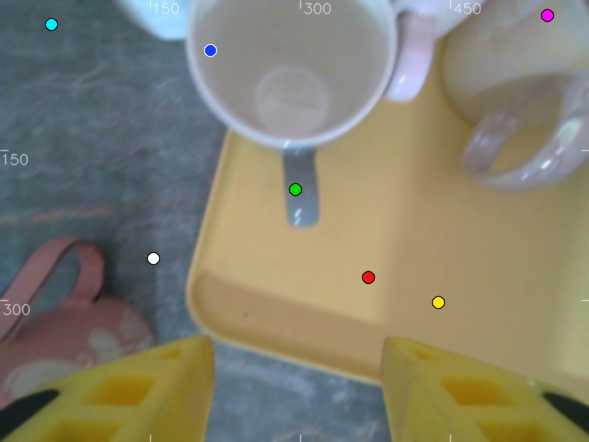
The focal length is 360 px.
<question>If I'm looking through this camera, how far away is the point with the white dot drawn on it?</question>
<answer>Around 24.5 centimetres.</answer>
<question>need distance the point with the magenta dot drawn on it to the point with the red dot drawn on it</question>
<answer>Around 16.5 centimetres.</answer>
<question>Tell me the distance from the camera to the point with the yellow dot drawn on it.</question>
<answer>Around 24.3 centimetres.</answer>
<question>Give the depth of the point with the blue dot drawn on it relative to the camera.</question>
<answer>Around 14.2 centimetres.</answer>
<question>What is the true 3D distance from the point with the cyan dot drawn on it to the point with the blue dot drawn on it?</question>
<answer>Around 17.4 centimetres.</answer>
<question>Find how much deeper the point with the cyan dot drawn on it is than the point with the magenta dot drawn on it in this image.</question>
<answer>Around 10.2 centimetres.</answer>
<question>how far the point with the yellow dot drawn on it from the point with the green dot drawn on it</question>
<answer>Around 14.9 centimetres.</answer>
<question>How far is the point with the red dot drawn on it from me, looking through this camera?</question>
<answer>Around 24.2 centimetres.</answer>
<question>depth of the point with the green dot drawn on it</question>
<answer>Around 15.2 centimetres.</answer>
